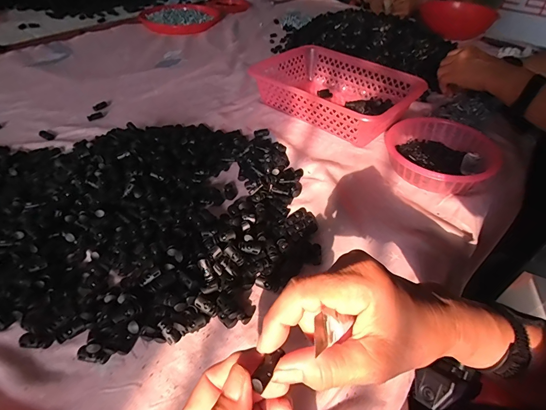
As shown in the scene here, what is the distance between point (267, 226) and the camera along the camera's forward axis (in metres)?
0.431

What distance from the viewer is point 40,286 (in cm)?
37.3

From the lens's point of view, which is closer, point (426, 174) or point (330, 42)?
point (426, 174)

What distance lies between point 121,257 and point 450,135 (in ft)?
1.834

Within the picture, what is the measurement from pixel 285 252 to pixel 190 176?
0.195 metres

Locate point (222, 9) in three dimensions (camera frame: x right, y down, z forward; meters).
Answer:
(-0.171, -0.664, 1.139)

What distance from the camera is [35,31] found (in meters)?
0.946

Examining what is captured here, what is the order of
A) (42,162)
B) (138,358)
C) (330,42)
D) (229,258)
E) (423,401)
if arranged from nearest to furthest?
(423,401)
(138,358)
(229,258)
(42,162)
(330,42)

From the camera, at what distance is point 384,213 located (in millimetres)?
466

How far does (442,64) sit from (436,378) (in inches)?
23.95

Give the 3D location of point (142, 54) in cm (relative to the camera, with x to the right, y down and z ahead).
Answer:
(-33.0, -38.5, 86.5)

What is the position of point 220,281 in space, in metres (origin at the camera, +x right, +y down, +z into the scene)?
(-0.058, 0.085, 0.374)

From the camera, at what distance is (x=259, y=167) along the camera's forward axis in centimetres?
52.6

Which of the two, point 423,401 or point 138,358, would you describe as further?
point 138,358

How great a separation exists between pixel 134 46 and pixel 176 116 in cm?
37.3

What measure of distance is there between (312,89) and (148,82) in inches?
14.43

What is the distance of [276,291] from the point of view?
38.1 centimetres

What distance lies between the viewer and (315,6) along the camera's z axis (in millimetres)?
1220

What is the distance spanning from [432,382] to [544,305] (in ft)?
3.035

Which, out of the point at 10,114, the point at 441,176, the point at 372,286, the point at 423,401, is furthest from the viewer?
the point at 10,114

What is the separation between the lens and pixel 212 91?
736mm

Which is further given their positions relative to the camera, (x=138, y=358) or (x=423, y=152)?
(x=423, y=152)

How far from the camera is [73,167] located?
460 millimetres
